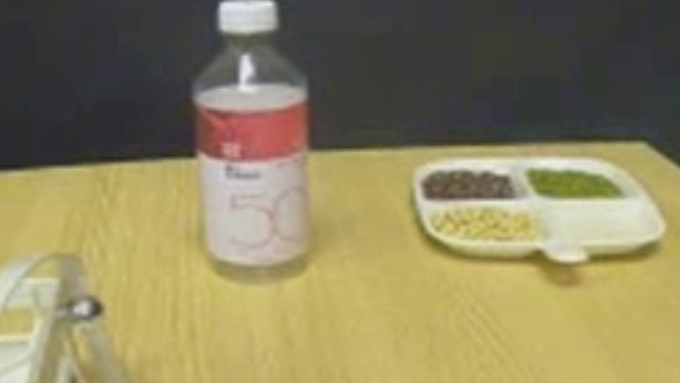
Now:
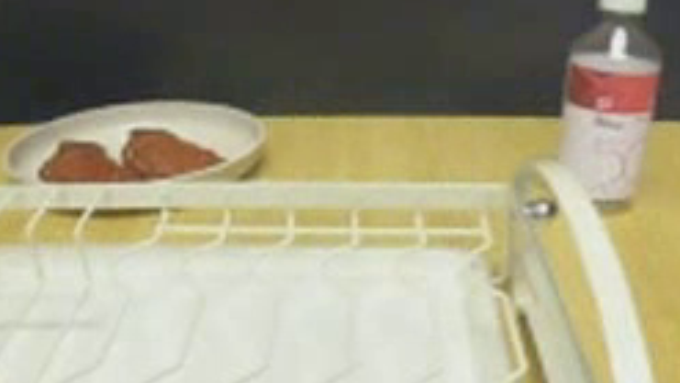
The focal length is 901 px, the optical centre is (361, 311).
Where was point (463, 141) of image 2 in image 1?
[138, 194]
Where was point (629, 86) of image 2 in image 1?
[261, 126]
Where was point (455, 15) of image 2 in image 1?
[143, 43]
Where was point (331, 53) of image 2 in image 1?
[12, 96]
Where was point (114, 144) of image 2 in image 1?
out of view
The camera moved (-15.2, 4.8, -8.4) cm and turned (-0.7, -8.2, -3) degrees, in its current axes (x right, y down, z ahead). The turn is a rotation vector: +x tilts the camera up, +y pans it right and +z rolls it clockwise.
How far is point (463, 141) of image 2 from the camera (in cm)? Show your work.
Same point in image 1: (138, 194)
Lens distortion: too large to triangulate
Depth ≈ 77.7 cm
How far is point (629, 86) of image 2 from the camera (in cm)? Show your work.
Same point in image 1: (261, 126)
Lens distortion: too large to triangulate
Depth ≈ 55.5 cm
